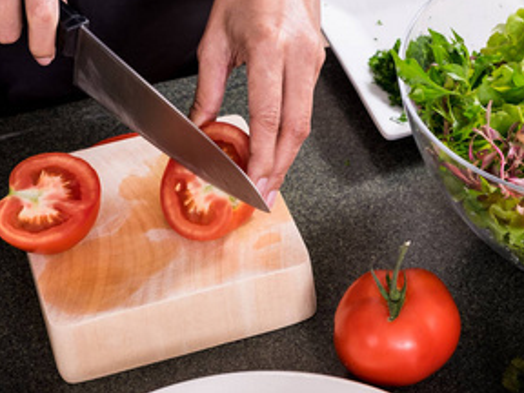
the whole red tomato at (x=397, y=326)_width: 7.6 centimetres
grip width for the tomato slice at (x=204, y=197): 6.4 centimetres
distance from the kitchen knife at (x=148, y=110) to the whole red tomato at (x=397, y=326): 20.6 centimetres
